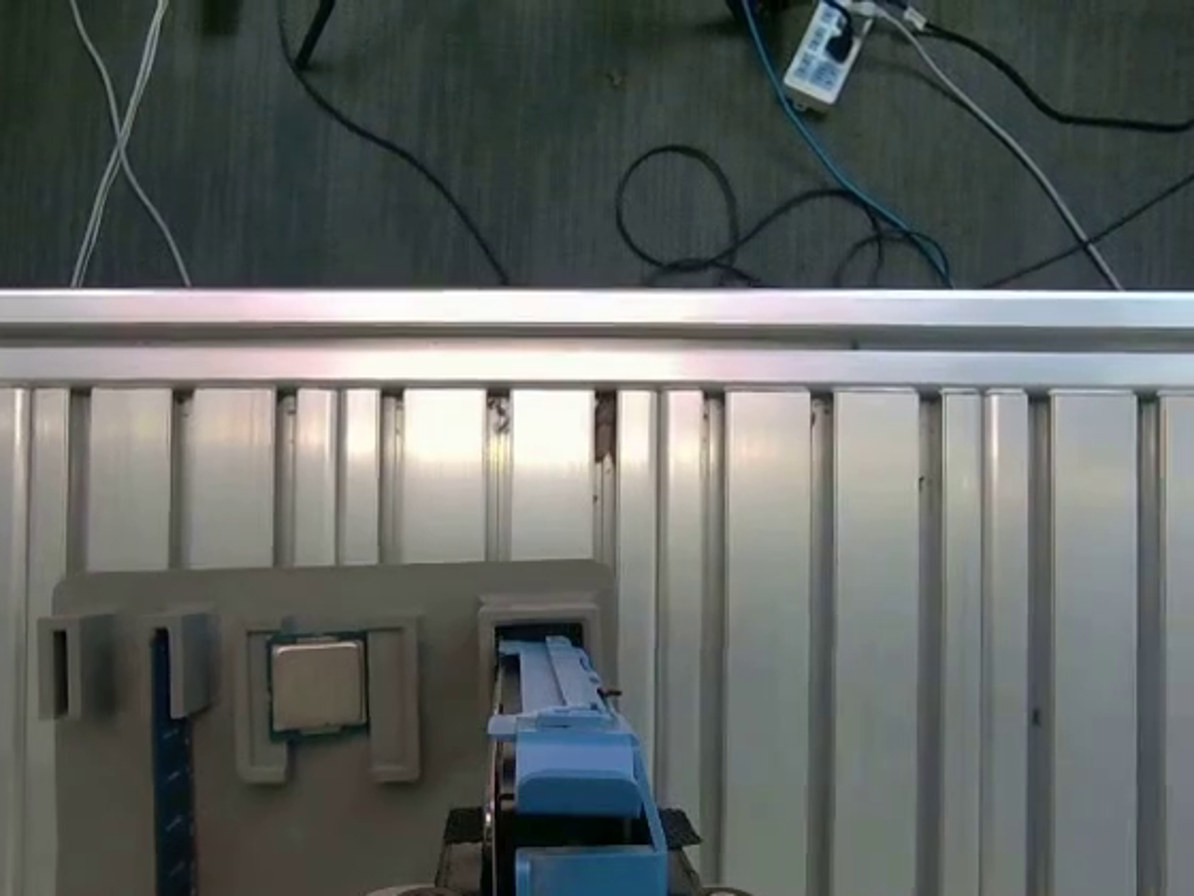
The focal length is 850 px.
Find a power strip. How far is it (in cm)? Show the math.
Pixel: (817, 75)
Edges: (797, 46), (850, 70)
Size in pixels = √((850 - 797)² + (70 - 46)²) = 58 px
True size ≈ 7.8 cm
Depth = focal length × true size / size in pixels = 850 × 7.8 / 58 = 114.3 cm
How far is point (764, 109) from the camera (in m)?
1.156
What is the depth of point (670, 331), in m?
0.316
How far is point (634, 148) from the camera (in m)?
1.161
